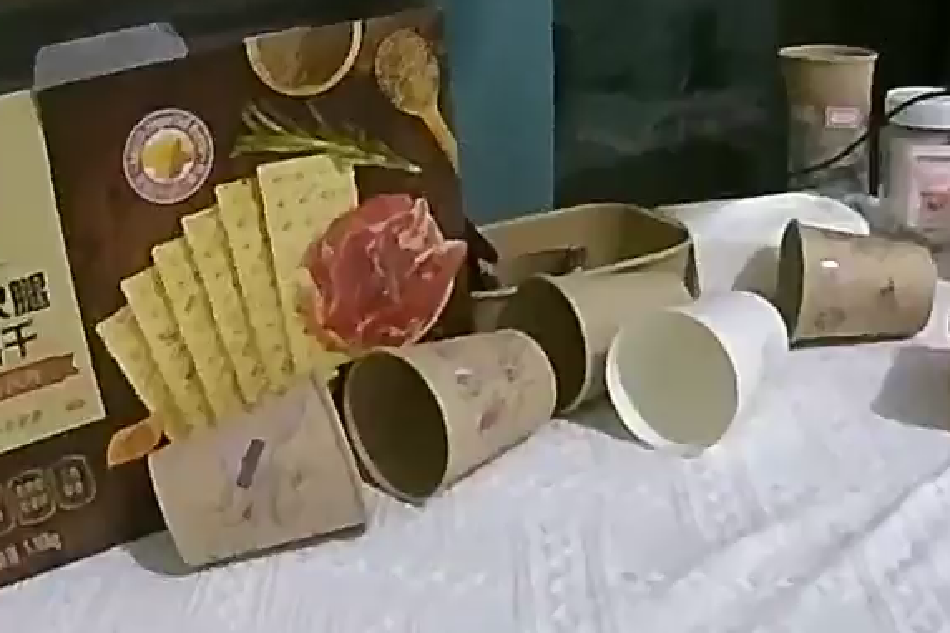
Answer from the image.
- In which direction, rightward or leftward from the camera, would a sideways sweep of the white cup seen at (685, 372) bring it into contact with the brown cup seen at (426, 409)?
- leftward
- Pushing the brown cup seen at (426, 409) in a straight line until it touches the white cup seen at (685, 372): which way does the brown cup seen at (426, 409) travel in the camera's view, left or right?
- right
